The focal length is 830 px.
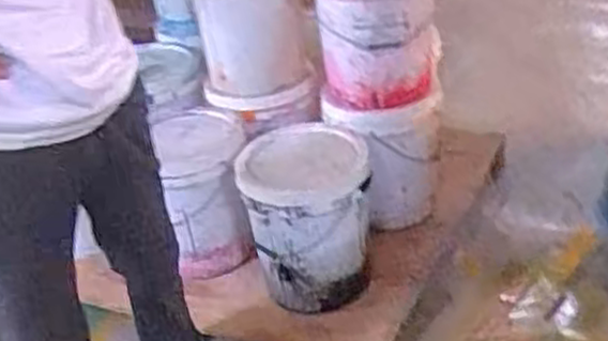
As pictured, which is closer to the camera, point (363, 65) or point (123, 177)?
point (123, 177)

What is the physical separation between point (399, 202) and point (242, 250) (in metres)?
0.407

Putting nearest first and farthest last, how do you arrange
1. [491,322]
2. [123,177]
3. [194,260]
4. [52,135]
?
[52,135], [123,177], [491,322], [194,260]

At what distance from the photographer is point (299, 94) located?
2060 mm

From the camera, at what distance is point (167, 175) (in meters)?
1.924

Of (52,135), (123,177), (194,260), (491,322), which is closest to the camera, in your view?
(52,135)

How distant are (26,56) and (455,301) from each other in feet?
3.685

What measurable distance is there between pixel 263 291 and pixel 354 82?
1.758ft

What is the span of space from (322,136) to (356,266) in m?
0.312

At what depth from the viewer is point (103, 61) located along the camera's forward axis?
1.242 meters

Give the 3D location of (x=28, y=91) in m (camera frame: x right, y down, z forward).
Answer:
(-0.385, -0.110, 1.175)

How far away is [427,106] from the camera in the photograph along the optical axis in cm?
195.9

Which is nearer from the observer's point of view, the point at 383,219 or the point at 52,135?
the point at 52,135

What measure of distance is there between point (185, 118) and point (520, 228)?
87.2 cm

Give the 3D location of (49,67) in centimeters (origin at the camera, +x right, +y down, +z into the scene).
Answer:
(-35.8, -14.4, 118.6)

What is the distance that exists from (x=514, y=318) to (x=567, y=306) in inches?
6.22

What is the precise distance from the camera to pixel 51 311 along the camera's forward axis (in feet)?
5.170

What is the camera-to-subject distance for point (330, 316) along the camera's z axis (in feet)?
6.199

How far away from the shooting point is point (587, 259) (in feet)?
6.429

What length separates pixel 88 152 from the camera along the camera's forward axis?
51.03 inches

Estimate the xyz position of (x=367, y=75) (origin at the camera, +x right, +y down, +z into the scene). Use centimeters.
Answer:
(14.7, -21.9, 193.8)

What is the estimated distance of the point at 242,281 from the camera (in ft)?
6.501
